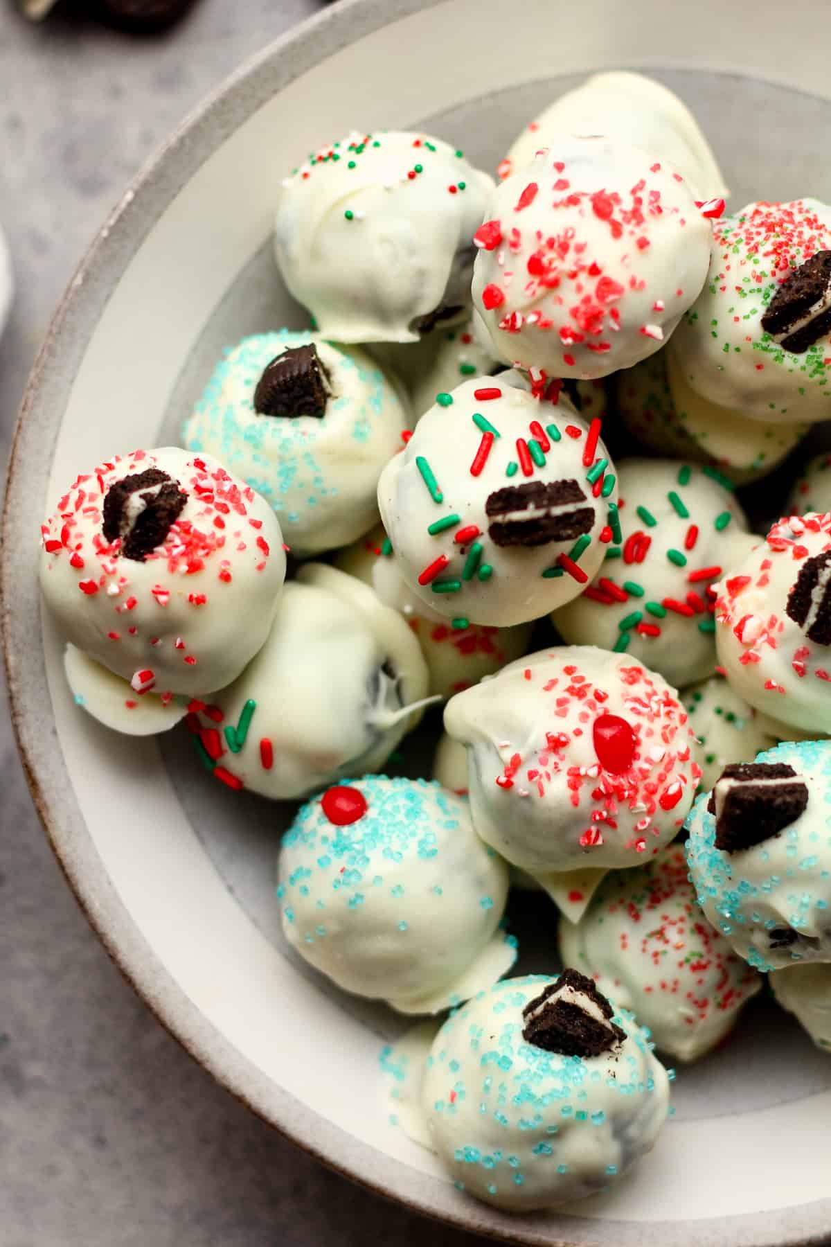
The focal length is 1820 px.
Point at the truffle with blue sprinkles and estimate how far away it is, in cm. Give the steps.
Pixel: (394, 893)
Edges: (309, 803), (483, 985)
Size in pixels = sqrt((483 - 309)**2 + (985 - 803)**2) = 252 px
True size ~ 3.8 cm
Distance = focal length * true size / size in pixels = 1820 * 3.8 / 252 = 27.4 cm
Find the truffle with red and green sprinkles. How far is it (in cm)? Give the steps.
Pixel: (500, 501)
Edges: (460, 616), (539, 382)
Size in pixels = sqrt((539 - 460)**2 + (616 - 382)**2) = 247 px
True size ~ 3.6 cm
Distance = focal length * true size / size in pixels = 1820 * 3.6 / 247 = 26.5 cm
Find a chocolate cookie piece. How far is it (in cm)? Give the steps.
Pixel: (539, 513)
Edges: (489, 517), (593, 508)
Size in pixels = sqrt((593 - 489)**2 + (517 - 508)**2) = 104 px
True size ~ 1.5 cm
Distance = focal length * true size / size in pixels = 1820 * 1.5 / 104 = 26.2 cm
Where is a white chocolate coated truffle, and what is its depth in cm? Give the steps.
Pixel: (575, 761)
Edges: (445, 716), (692, 801)
Size in pixels = sqrt((692 - 445)**2 + (801 - 716)**2) = 261 px
True size ~ 3.8 cm
Distance = focal length * true size / size in pixels = 1820 * 3.8 / 261 = 26.5 cm
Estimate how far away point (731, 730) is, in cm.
28.6
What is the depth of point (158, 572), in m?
0.260
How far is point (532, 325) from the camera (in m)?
0.255
